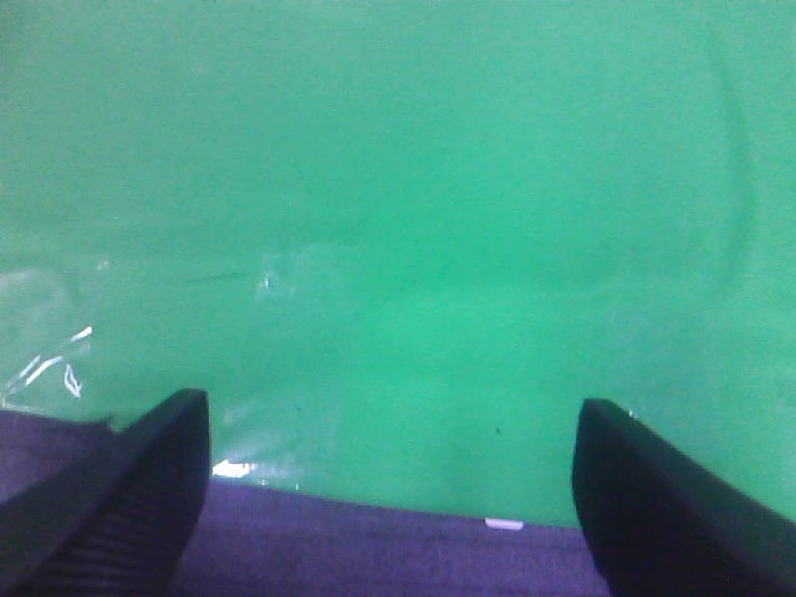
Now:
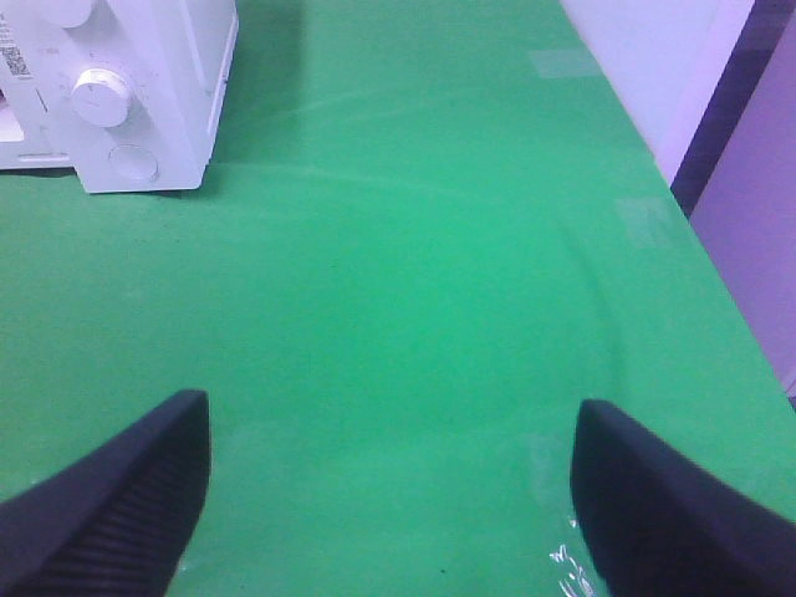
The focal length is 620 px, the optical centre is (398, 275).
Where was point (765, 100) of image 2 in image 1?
out of view
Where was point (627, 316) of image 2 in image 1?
[768, 183]
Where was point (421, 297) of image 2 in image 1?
[523, 124]
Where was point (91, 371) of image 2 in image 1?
[151, 156]
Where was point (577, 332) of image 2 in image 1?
[702, 195]
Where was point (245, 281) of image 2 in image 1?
[322, 72]
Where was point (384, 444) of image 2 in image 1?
[457, 290]
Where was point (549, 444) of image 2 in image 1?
[638, 320]
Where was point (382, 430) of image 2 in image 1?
[456, 275]
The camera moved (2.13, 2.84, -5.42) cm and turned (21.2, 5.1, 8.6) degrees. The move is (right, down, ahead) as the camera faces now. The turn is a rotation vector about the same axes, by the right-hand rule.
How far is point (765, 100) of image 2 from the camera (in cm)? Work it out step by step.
Match in image 1: out of view, so can't triangulate
Depth by eye ≈ 103.1 cm
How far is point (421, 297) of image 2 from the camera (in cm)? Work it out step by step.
Match in image 1: (523, 124)
Lens distortion: small
Without the rotation = (523, 124) rotated by (-21.2, -5.1, -8.6) degrees = (458, 344)
Shift in y = 344 - 297 = 47 px
Pixels from centre = 344 - 275 = 69 px
Depth = (focal length * move down - pixels from centre * move ahead) / shift = (620 * 2.84 - 69 * (-5.42)) / 47 = (1760.8 - (-373.98)) / 47 = 2134.78 / 47 = 45.4 cm
